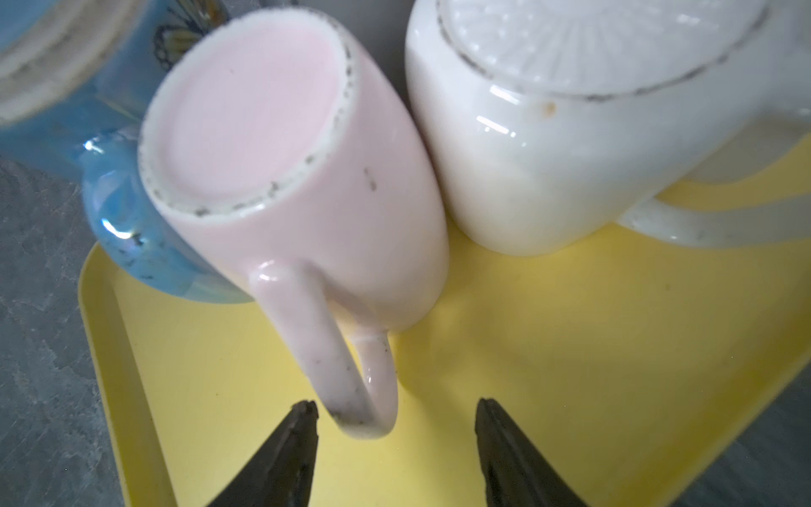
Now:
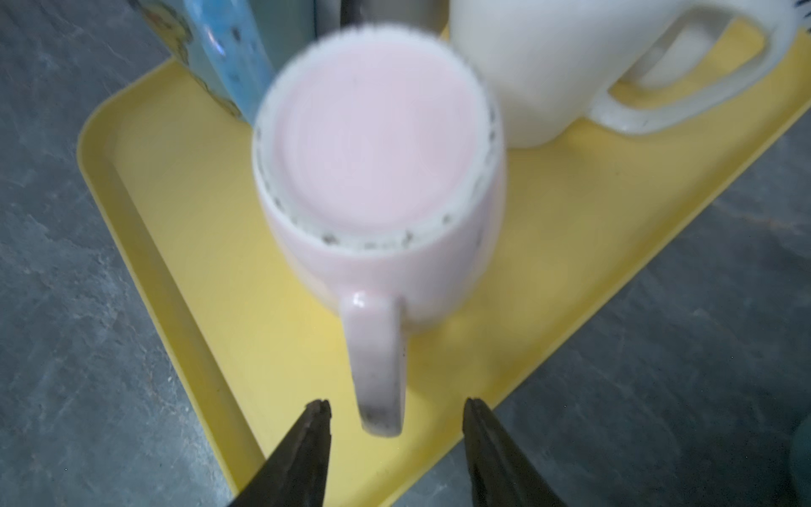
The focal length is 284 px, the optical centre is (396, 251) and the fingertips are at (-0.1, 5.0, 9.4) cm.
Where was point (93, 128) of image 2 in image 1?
[94, 257]
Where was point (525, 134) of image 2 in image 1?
[526, 241]
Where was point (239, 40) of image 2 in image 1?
[142, 244]
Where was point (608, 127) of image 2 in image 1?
[651, 235]
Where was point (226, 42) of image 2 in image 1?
[129, 249]
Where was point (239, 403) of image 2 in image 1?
out of view
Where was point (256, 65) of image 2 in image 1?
[168, 262]
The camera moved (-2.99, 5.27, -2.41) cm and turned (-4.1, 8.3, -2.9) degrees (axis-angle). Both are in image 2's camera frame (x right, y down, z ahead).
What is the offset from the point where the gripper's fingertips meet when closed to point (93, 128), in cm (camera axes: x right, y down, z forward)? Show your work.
Match in image 1: (94, 257)
Lens distortion: small
Corrected for the turn = (94, 257) rotated by (4.1, -8.3, 2.9) degrees = (-11, 216)
Shift in x = -11 − 93 = -104 px
Pixels from centre = -11 − 396 = -407 px
Depth = (focal length × move right − pixels from centre × move ahead) / shift = (284 × (-2.99) − (-407) × (-2.41)) / (-104) = (-849.16 − 980.87) / (-104) = -1830.03 / (-104) = 17.6 cm
Right of the camera ≈ -18.8 cm
Down from the camera ≈ -7.2 cm
Offset = (right, down, depth) − fingertips = (-18.8, -7.2, 17.6) − (-0.1, 5.0, 9.4) = (-18.7, -12.2, 8.2) cm
Between the fingers? no
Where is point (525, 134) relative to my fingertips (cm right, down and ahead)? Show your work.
Match in image 1: (526, 241)
Lens distortion: small
Corrected for the turn = (526, 241) rotated by (4.1, -8.3, 2.9) degrees = (480, 227)
Shift in y = 227 − 134 = 93 px
Pixels from centre = 227 − 251 = -24 px
Depth = (focal length × move down − pixels from centre × move ahead) / shift = (284 × 5.27 − (-24) × (-2.41)) / 93 = (1496.68 − 57.84) / 93 = 1438.84 / 93 = 15.5 cm
Right of the camera ≈ 7.1 cm
Down from the camera ≈ -6.0 cm
Offset = (right, down, depth) − fingertips = (7.1, -6.0, 15.5) − (-0.1, 5.0, 9.4) = (7.2, -11.0, 6.1) cm
Between the fingers? no
